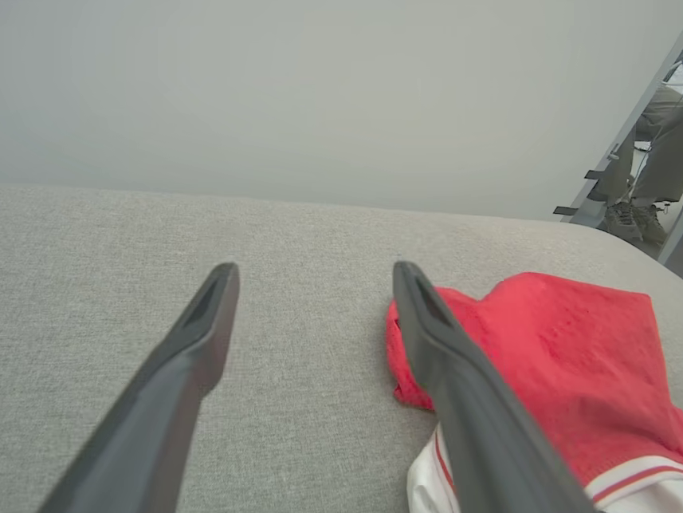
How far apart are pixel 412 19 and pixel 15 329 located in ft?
2.027

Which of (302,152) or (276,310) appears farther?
(302,152)

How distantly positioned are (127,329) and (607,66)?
0.867 metres

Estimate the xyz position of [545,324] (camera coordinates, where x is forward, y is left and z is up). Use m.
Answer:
(0.282, -0.139, -0.046)

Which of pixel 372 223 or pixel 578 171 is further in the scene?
pixel 578 171

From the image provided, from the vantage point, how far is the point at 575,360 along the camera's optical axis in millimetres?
263

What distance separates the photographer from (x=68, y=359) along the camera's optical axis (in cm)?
21.5

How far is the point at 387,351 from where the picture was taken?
0.274m

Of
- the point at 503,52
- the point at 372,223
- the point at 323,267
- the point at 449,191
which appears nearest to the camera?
the point at 323,267

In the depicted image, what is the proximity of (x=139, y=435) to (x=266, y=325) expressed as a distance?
222 mm

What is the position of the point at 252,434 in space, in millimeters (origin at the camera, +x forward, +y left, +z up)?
(216, 50, -100)

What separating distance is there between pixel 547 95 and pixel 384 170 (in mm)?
316

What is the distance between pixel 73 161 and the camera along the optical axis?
1.847ft

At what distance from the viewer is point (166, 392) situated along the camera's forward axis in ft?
0.217

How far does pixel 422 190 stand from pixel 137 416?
2.489ft

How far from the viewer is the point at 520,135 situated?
0.760m

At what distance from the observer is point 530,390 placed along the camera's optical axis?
0.235 metres

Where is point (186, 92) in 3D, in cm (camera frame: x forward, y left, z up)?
(55.2, 23.1, 24.6)

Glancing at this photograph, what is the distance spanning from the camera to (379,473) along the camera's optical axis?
0.726ft

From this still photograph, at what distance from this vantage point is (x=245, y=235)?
36.4cm

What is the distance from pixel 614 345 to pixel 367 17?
51.6cm

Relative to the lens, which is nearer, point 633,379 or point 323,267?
point 633,379

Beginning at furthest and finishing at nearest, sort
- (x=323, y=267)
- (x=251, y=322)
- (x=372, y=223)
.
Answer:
(x=372, y=223), (x=323, y=267), (x=251, y=322)
